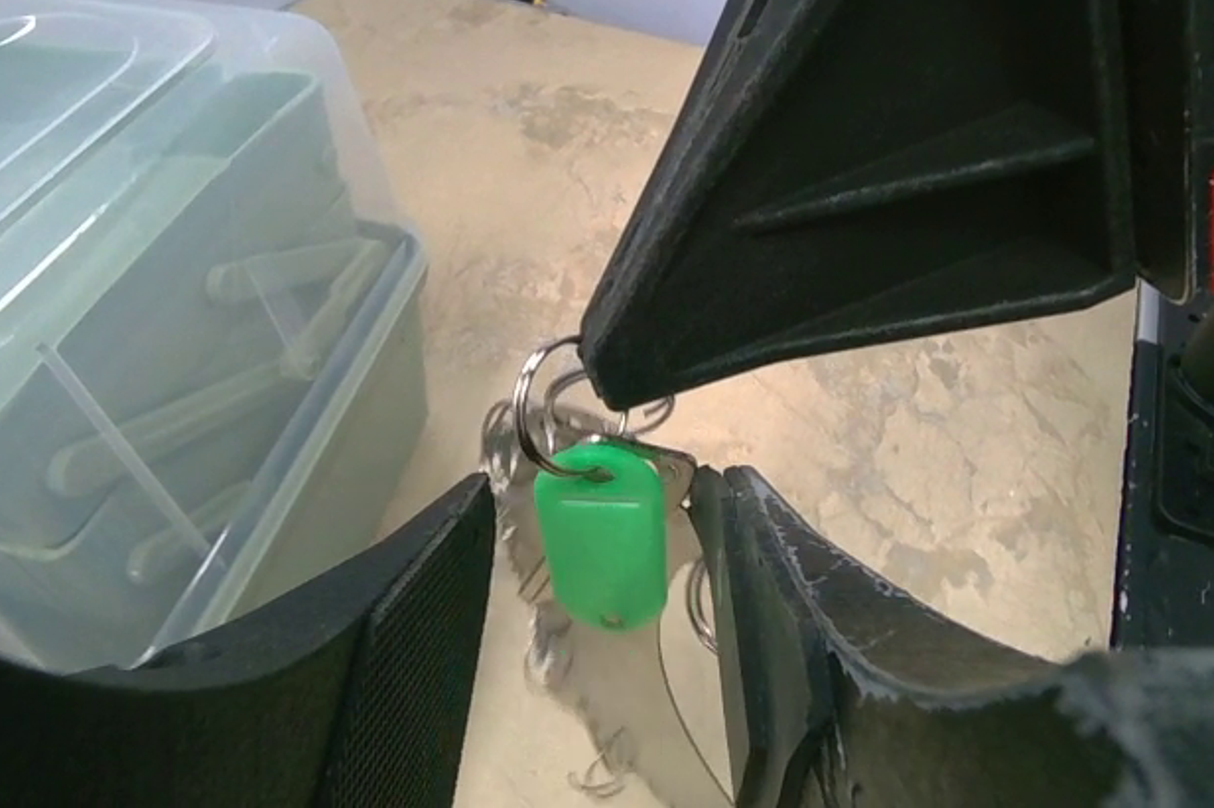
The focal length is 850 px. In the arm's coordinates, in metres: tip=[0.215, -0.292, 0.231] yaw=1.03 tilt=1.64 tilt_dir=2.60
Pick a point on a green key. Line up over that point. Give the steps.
Green key: at (600, 497)
Where the gripper would land: (611, 481)
Gap right in the picture ≈ -0.001 m
Gap up in the picture ≈ -0.004 m
Picture right, in the arm's axes = (cos(yaw), sin(yaw)) = (cos(1.03), sin(1.03)) = (0.515, 0.857)
Picture up, in the arm's axes = (-sin(yaw), cos(yaw)) = (-0.857, 0.515)
Move = gap right × picture right + gap up × picture up = -0.001 × (0.515, 0.857) + (-0.004) × (-0.857, 0.515) = (0.003, -0.003) m
New position = tip + move = (0.215, -0.292) + (0.003, -0.003) = (0.218, -0.295) m
Length of the move = √(0.003² + (-0.003)²) = 0.004 m
Lined up before moving (within 0.02 m)? 0.004 < 0.02, so yes
